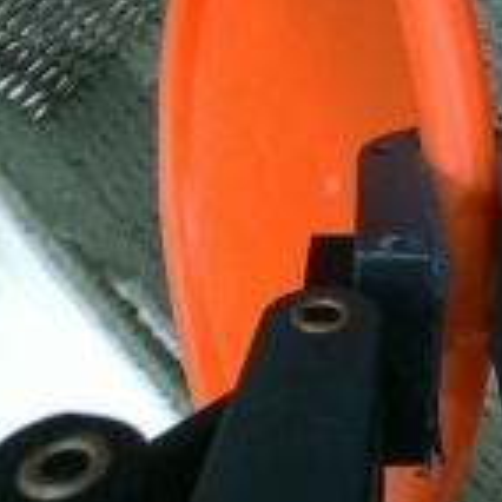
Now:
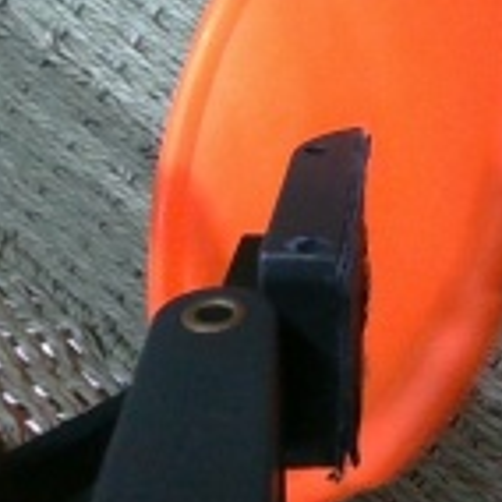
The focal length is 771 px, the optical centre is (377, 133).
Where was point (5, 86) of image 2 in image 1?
hidden
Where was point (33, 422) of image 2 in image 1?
hidden
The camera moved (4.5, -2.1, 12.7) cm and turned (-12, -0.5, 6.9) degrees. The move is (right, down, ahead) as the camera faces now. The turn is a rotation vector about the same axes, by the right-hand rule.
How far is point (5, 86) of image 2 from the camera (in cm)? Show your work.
Match in image 1: hidden, so can't triangulate
Estimated depth ≈ 25.1 cm
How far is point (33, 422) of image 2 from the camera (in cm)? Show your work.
Match in image 1: hidden, so can't triangulate
Estimated depth ≈ 17.6 cm
